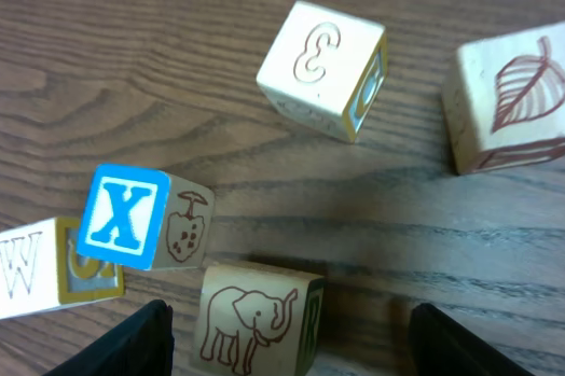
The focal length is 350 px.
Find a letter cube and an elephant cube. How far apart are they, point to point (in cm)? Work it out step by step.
Letter cube: pixel (146, 221), depth ≈ 10.7 cm
Elephant cube: pixel (261, 300), depth ≈ 9.4 cm
Gap in the image plane ≈ 4.2 cm
Depth gap = 10.7 - 9.4 = 1.3 cm
Distance = √(gap in the image plane² + depth gap²) = √(4.2² + 1.3²) = 4.4 cm
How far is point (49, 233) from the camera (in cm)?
11.5
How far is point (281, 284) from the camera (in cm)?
9.3
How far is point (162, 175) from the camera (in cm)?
10.8
